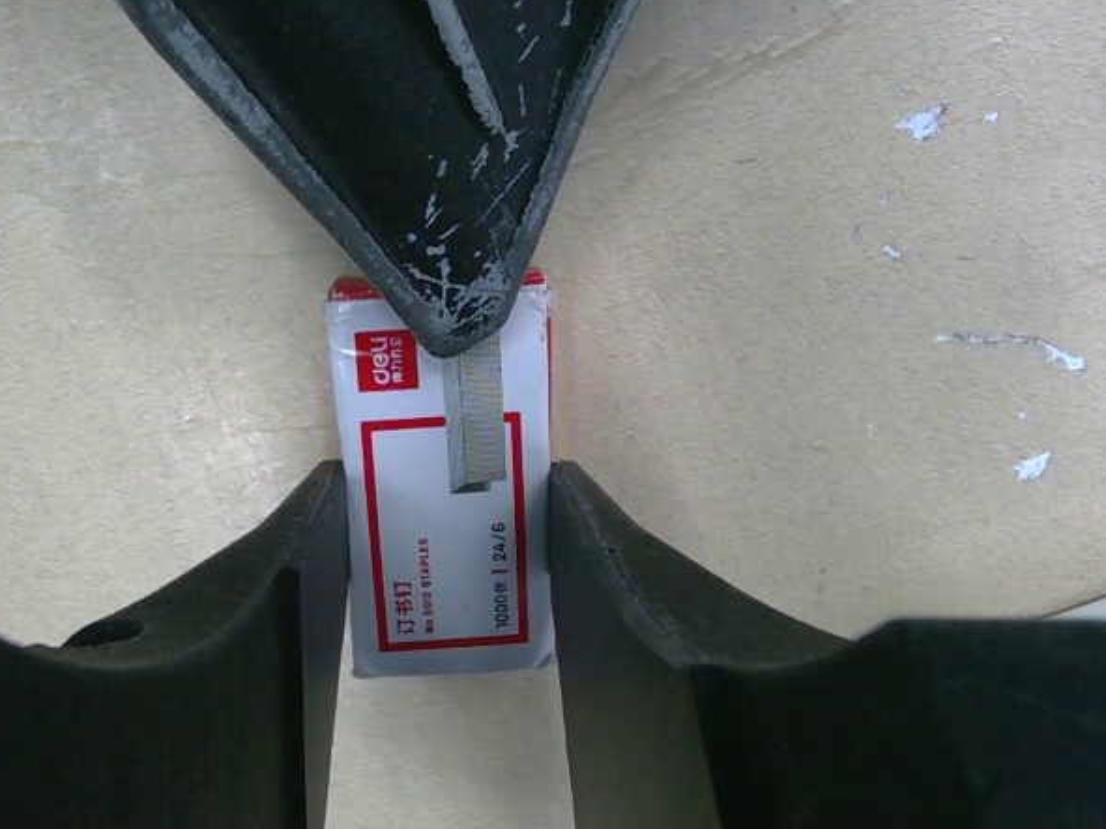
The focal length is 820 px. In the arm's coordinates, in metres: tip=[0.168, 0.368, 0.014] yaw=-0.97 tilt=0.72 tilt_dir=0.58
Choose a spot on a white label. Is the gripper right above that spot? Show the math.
White label: at (444, 494)
Where the gripper would land: (450, 476)
Offset right in the picture ≈ -0.001 m
Offset up in the picture ≈ 0.001 m
Picture right, in the arm's axes = (cos(yaw), sin(yaw)) = (cos(-0.97), sin(-0.97)) = (0.565, -0.825)
Picture up, in the arm's axes = (-sin(yaw), cos(yaw)) = (0.825, 0.565)
Move = offset right × picture right + offset up × picture up = -0.001 × (0.565, -0.825) + 0.001 × (0.825, 0.565) = (0.000, 0.001) m
New position = tip + move = (0.168, 0.368) + (0.000, 0.001) = (0.168, 0.369) m
Length of the move = √(0.000² + 0.001²) = 0.001 m
Lined up (within 0.02 m)? 0.001 < 0.02, so yes
